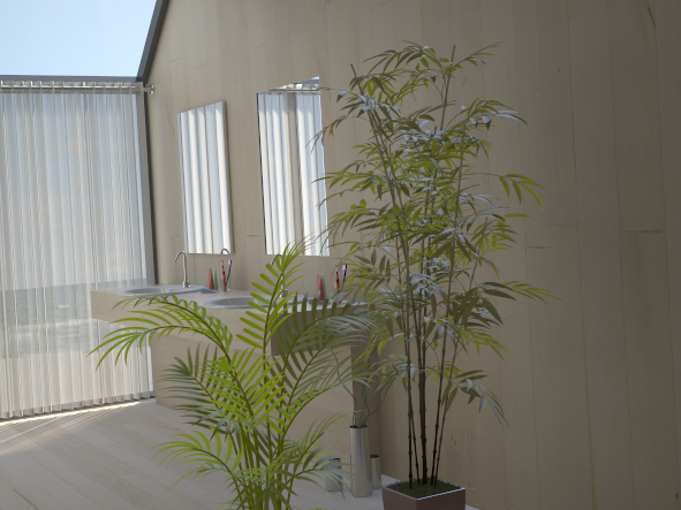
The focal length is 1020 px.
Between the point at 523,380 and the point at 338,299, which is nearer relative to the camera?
the point at 338,299

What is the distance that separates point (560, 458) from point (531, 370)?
1.07 feet

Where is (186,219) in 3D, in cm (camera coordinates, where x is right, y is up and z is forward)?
(-96, 22, 628)

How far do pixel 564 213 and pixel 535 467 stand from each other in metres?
0.95

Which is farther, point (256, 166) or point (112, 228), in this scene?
point (112, 228)

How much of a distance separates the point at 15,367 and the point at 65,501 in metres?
1.99

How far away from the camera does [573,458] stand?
11.9ft

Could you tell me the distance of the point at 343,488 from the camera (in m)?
4.44

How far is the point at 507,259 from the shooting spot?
382cm

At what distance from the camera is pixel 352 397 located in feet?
15.0

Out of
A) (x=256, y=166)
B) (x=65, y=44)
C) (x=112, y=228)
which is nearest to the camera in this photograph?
(x=256, y=166)

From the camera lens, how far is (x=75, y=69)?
16.1m

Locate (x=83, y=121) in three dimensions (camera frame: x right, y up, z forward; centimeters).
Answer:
(-164, 85, 640)

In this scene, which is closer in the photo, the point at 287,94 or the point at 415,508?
the point at 415,508

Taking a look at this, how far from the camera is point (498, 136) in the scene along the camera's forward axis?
3.81 m

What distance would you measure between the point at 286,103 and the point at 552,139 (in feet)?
6.28

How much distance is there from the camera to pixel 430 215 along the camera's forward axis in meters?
3.15

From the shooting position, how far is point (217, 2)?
18.8 feet

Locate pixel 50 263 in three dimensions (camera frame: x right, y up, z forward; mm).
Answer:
(-1816, -51, 6298)

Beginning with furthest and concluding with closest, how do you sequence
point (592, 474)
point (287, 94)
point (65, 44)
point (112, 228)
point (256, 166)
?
point (65, 44) → point (112, 228) → point (256, 166) → point (287, 94) → point (592, 474)

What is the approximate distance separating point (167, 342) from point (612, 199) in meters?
3.67

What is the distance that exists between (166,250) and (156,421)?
1.19 m

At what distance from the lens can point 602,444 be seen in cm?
349
